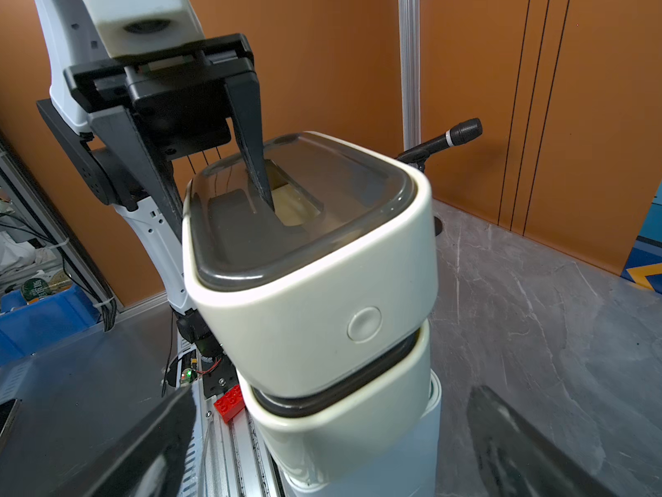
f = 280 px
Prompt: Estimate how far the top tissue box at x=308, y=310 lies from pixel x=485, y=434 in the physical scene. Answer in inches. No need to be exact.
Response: I get 3 inches.

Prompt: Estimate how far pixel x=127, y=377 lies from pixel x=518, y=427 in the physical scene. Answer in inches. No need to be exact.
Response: I get 28 inches.

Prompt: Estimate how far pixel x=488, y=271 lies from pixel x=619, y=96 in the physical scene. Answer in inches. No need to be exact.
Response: I get 15 inches.

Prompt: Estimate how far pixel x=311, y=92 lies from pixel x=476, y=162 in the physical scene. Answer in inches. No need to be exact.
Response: I get 20 inches.

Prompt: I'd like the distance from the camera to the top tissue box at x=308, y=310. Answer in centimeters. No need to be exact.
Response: I'd say 10 centimeters.

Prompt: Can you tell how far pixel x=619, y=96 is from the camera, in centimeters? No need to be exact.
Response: Roughly 49 centimeters.

